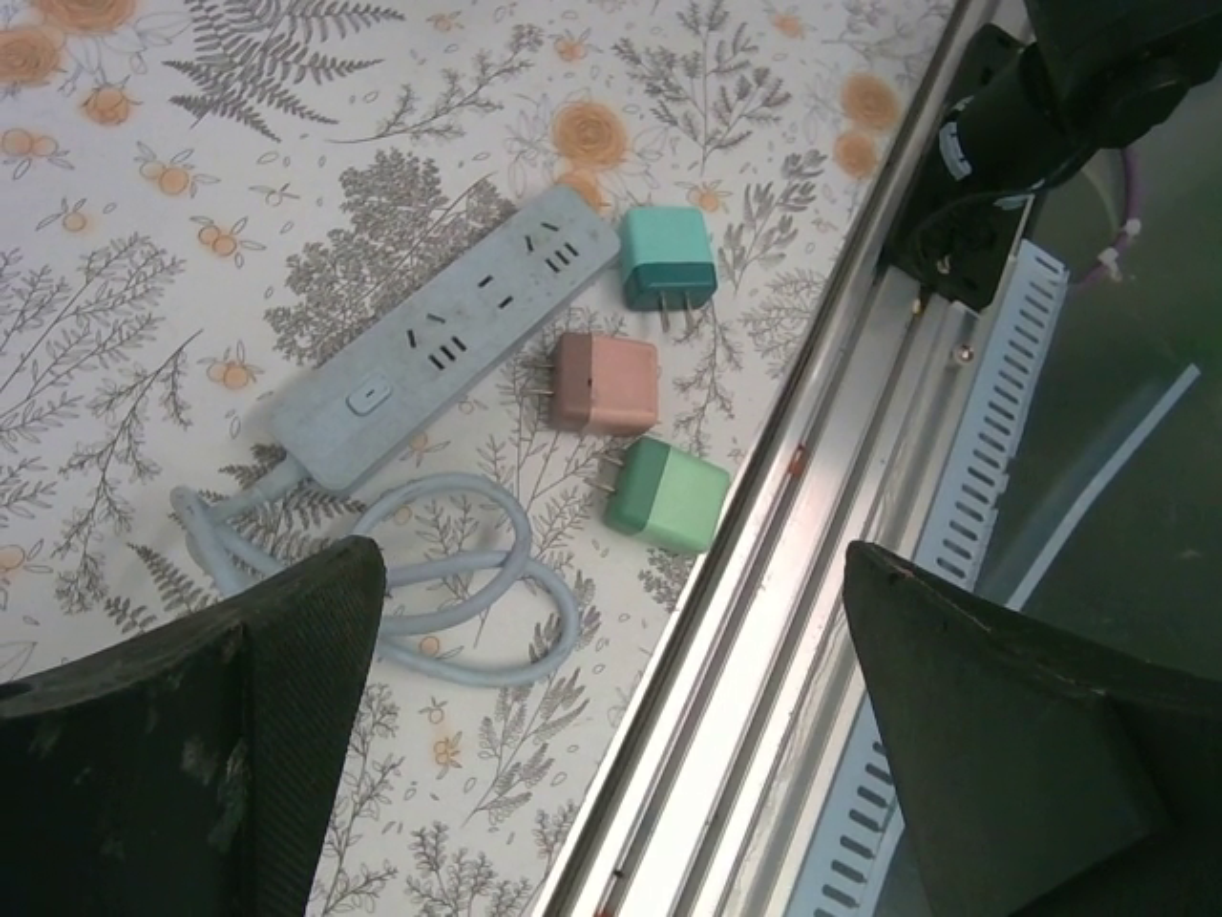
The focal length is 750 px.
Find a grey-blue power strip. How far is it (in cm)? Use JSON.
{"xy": [350, 415], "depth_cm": 29.8}
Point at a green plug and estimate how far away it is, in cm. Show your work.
Pixel: (669, 497)
Edge pixels: (618, 478), (718, 517)
Apparent size = sqrt((718 - 618)^2 + (517 - 478)^2) = 107 px
Real size: about 4.7 cm
Distance = focal length * real size / apparent size = 750 * 4.7 / 107 = 32.9 cm
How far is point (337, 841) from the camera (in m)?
0.29
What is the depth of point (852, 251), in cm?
41.8
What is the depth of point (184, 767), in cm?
8.2
